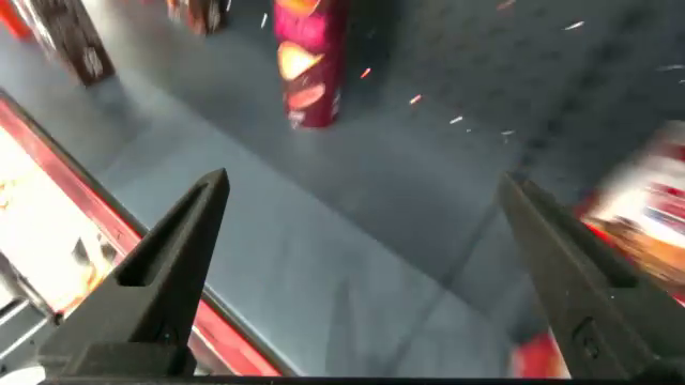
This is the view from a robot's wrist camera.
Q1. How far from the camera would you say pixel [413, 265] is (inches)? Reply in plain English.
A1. Looks like 12.9 in.

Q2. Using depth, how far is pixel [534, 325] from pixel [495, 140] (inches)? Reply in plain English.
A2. Best guess: 7.4 in.

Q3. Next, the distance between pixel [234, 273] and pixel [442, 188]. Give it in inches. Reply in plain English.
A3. About 9.1 in.

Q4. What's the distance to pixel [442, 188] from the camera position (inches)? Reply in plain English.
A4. Maybe 15.2 in.

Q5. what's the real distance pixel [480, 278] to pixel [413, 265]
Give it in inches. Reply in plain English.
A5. It's about 2.5 in.

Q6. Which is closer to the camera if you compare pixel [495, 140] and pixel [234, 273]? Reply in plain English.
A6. Pixel [234, 273] is in front.

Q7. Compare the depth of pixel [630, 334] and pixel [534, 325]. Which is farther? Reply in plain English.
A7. pixel [534, 325]

